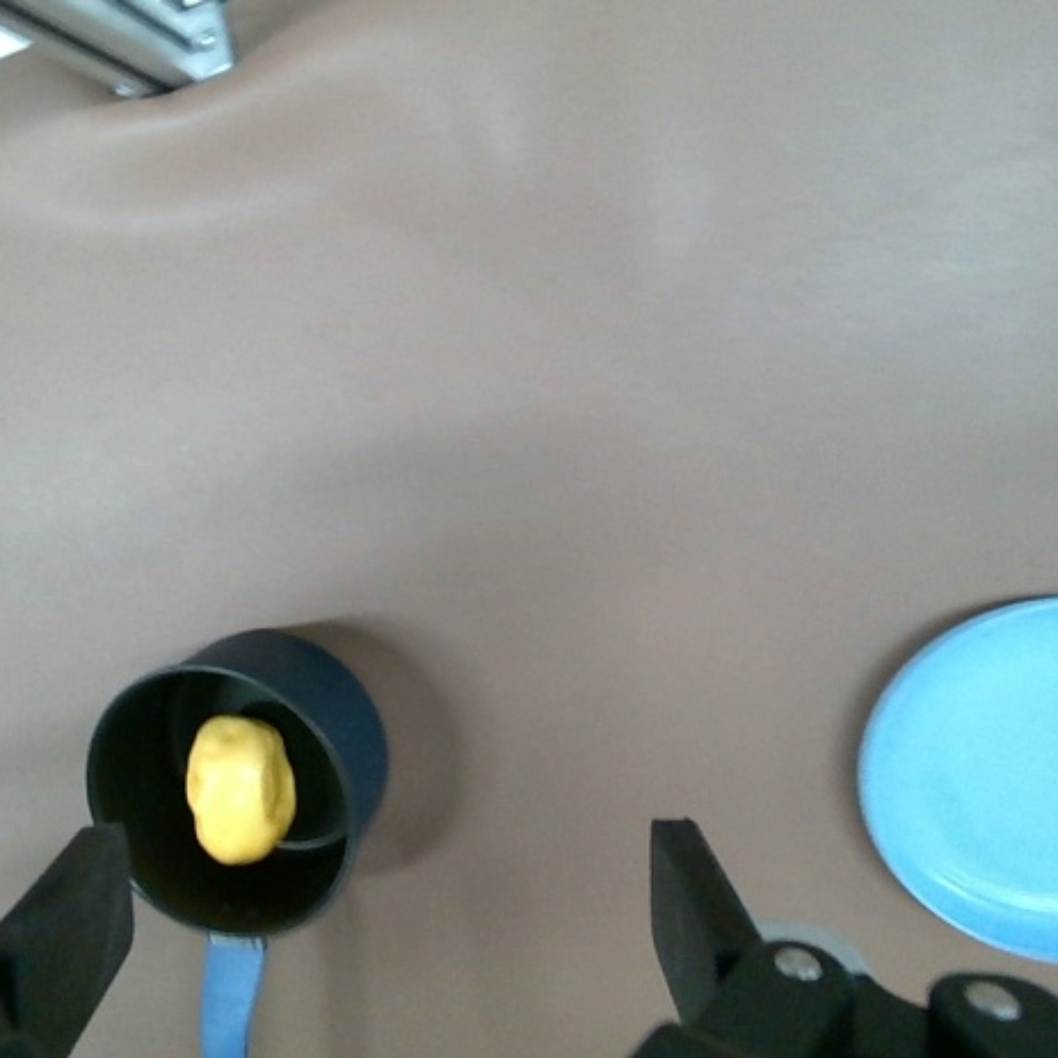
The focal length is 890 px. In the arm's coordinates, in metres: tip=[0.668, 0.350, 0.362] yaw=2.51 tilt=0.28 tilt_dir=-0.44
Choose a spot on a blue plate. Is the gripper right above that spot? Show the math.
Blue plate: at (1020, 743)
Spot straight below the gripper: (596, 513)
Offset right in the image ≈ 0.226 m
Offset up in the image ≈ -0.116 m
Image right, in the arm's axes = (cos(yaw), sin(yaw)) = (cos(2.51), sin(2.51)) = (-0.807, 0.590)
Image up, in the arm's axes = (-sin(yaw), cos(yaw)) = (-0.590, -0.807)
Move = offset right × image right + offset up × image up = 0.226 × (-0.807, 0.590) + (-0.116) × (-0.590, -0.807) = (-0.114, 0.227) m
Goal = tip + move = (0.668, 0.350) + (-0.114, 0.227) = (0.554, 0.577) m
Distance to move = √((-0.114)² + 0.227²) = 0.254 m
Lined up (within 0.02 m)? 0.254 ≥ 0.02, so no
